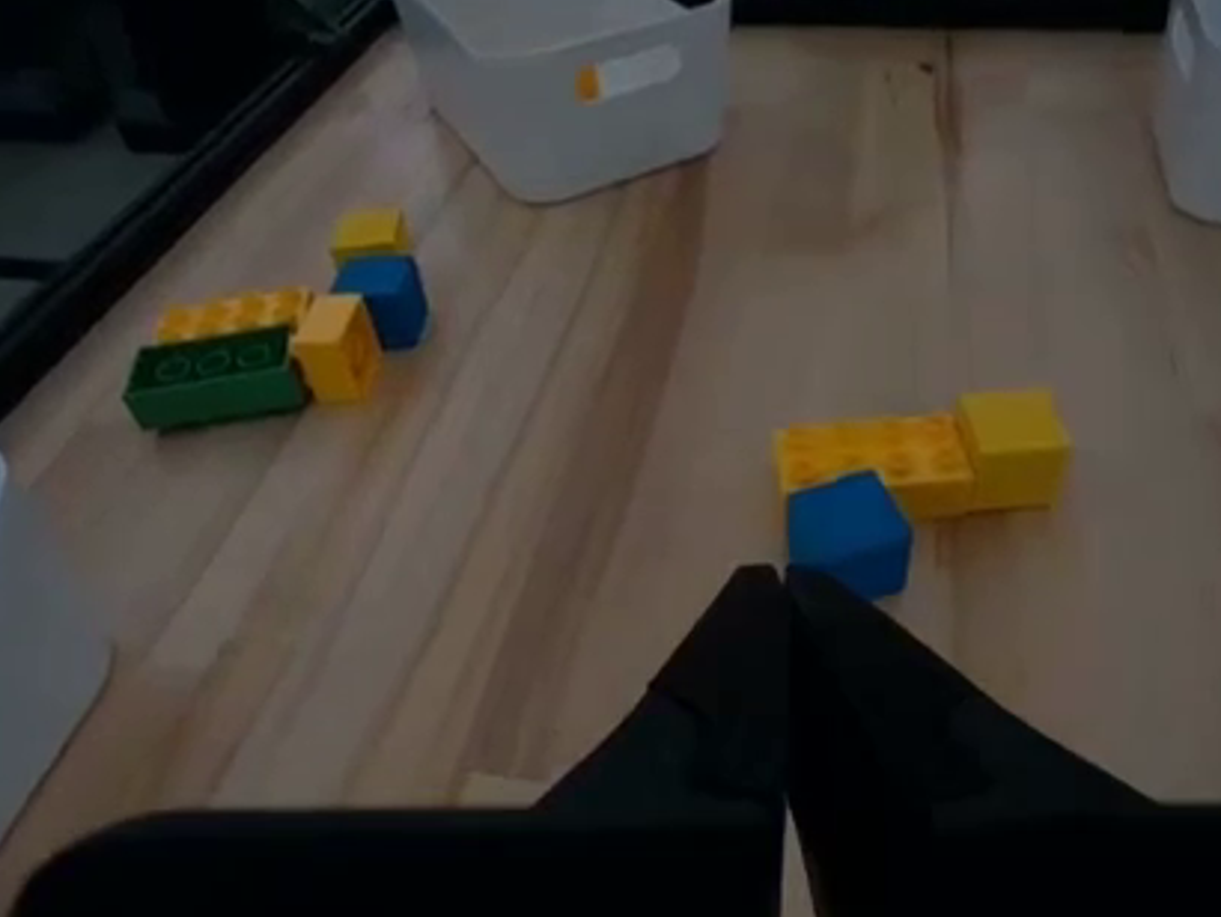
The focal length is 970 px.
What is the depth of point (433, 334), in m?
0.42
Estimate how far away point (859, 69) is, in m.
0.59
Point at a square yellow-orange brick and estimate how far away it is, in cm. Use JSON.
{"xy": [1014, 436], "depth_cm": 31.8}
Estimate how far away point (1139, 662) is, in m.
0.29
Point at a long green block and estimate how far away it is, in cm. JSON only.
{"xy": [221, 379], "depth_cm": 37.3}
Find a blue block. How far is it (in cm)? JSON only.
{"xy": [850, 531], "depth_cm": 29.3}
